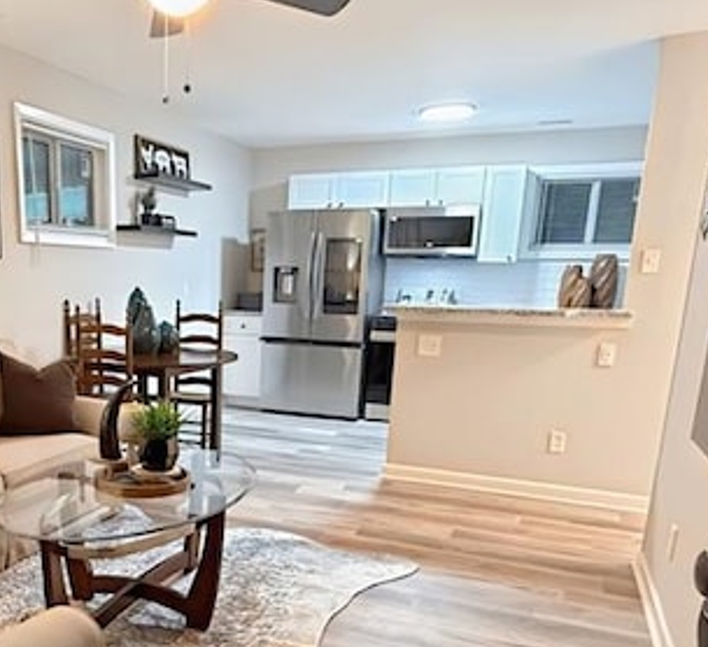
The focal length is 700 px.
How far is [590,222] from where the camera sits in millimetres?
5951

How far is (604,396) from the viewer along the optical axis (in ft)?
13.1

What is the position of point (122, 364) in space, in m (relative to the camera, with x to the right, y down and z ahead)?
(-1.41, 0.27, 4.23)

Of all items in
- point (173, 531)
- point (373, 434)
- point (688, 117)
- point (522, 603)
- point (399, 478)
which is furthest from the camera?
point (373, 434)

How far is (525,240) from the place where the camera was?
6.05 metres

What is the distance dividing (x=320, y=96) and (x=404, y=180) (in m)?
1.50

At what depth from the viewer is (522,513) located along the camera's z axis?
3.90 metres

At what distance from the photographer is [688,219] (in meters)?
3.73

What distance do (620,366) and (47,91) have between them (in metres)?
3.71

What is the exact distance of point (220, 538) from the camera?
2.31m

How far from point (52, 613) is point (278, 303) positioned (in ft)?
17.3

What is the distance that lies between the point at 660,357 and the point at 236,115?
3597 mm

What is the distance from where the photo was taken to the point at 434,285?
6503 mm

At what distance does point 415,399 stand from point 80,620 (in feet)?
10.8

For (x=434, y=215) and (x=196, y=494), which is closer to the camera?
(x=196, y=494)

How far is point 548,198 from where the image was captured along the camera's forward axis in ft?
20.1

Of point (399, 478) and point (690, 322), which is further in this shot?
point (399, 478)

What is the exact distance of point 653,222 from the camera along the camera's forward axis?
3796 mm

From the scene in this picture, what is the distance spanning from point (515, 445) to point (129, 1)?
9.94 ft

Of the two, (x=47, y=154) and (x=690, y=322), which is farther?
(x=47, y=154)

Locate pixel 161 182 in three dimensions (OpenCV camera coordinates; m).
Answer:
(-1.46, -1.01, 5.54)

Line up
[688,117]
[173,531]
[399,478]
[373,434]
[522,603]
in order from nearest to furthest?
[173,531], [522,603], [688,117], [399,478], [373,434]

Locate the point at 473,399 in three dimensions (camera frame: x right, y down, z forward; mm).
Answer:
(729, 489, 4276)
